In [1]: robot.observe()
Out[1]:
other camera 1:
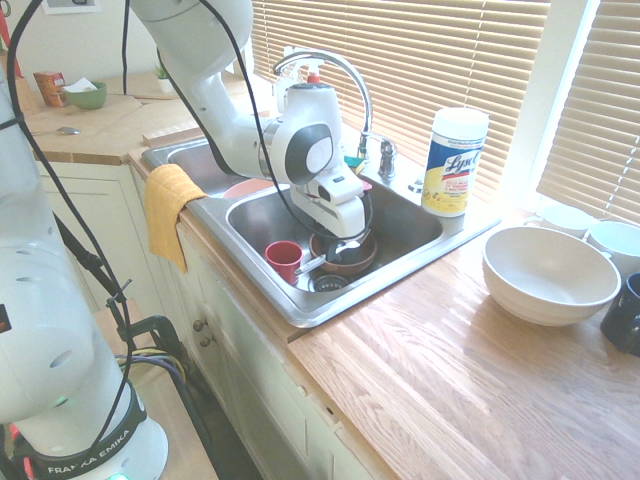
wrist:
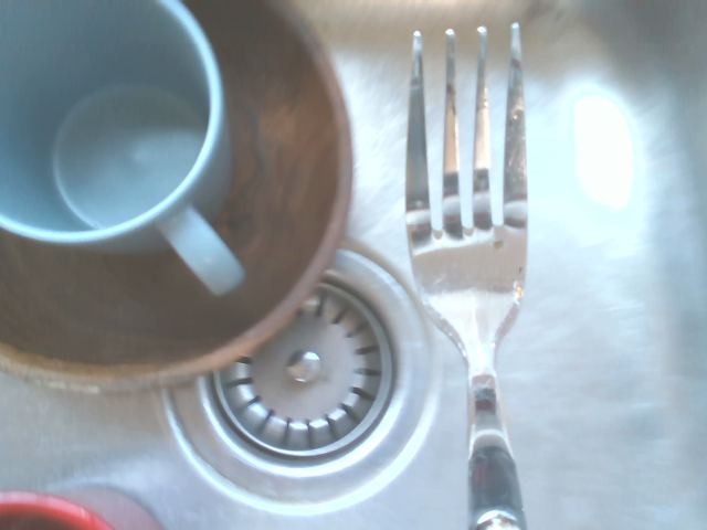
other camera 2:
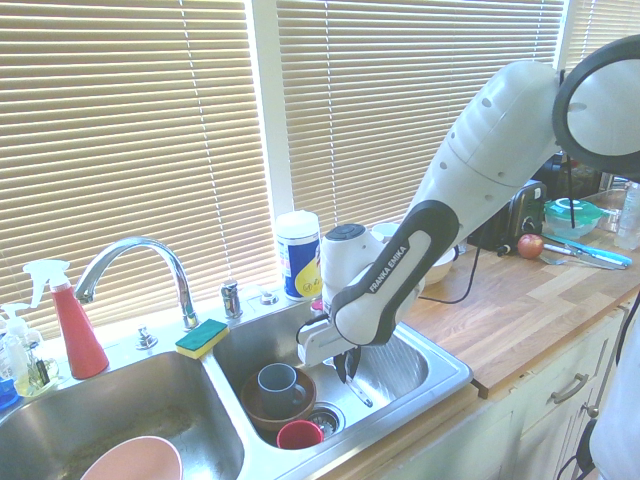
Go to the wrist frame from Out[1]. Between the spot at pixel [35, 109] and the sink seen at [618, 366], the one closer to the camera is the spot at pixel [35, 109].
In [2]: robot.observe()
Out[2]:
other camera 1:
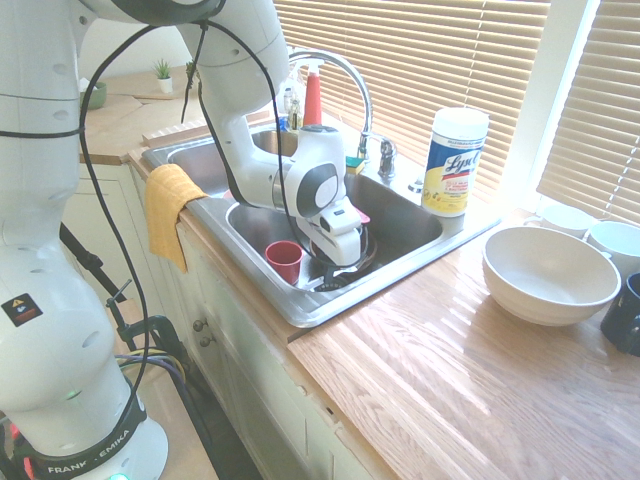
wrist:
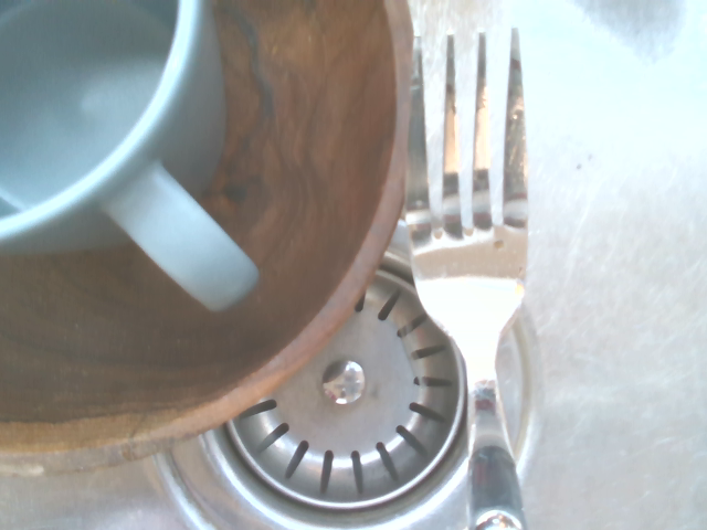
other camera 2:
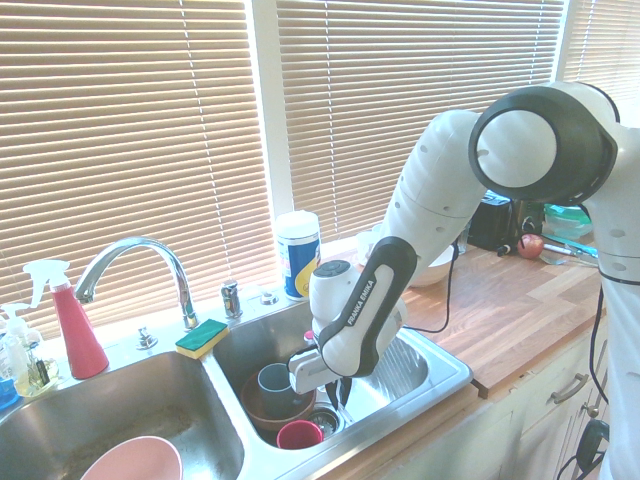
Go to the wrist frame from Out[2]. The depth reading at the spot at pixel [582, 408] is 20.1 cm.
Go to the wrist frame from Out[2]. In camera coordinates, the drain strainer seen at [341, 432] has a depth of 19.6 cm.
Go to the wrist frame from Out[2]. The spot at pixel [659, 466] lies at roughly 20.2 cm from the camera.
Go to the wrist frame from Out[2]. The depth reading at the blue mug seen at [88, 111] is 18.3 cm.
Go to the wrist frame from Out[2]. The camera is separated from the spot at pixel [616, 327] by 20.4 cm.
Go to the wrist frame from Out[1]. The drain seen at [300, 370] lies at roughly 27.6 cm from the camera.
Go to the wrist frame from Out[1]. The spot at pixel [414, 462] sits 27.2 cm from the camera.
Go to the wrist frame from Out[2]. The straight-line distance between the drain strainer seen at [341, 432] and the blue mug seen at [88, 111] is 11.4 cm.
